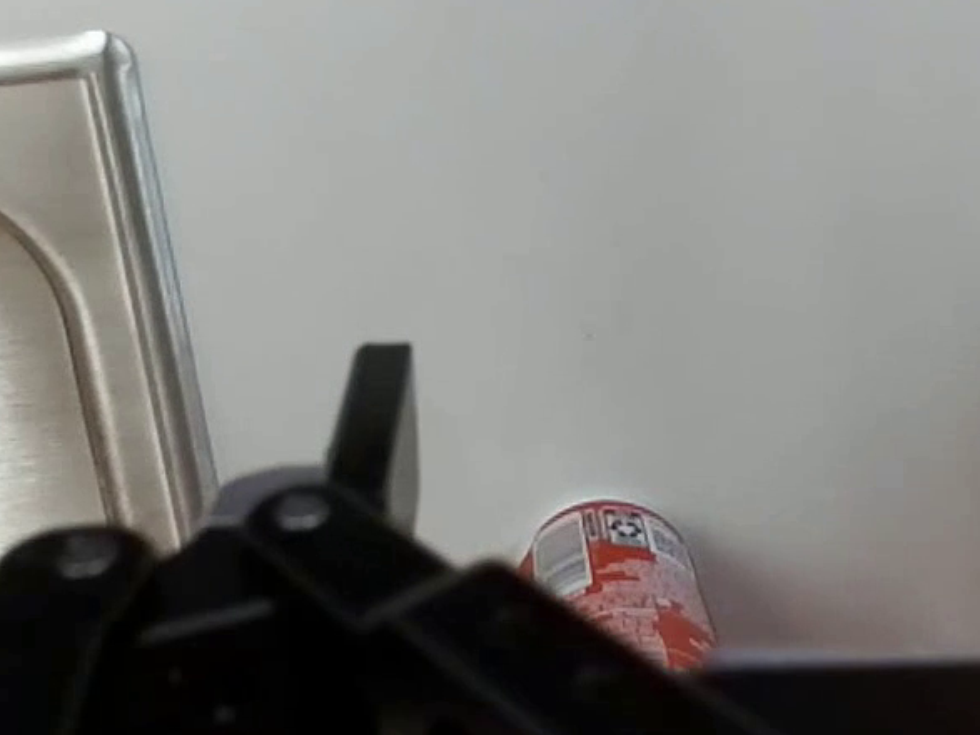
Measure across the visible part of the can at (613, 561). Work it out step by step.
Real size ≈ 6.0 cm
Opposite edges: (549, 520), (712, 624)
Apparent size = sqrt((712 - 549)^2 + (624 - 520)^2) = 193 px
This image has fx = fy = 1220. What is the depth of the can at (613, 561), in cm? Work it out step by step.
Distance = focal length * real size / apparent size = 1220 * 6.0 / 193 = 37.9 cm
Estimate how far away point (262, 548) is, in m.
0.109
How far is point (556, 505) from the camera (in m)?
0.382
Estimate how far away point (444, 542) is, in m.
0.384
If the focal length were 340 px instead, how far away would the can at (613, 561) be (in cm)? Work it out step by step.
Distance = focal length * real size / apparent size = 340 * 6.0 / 193 = 10.6 cm
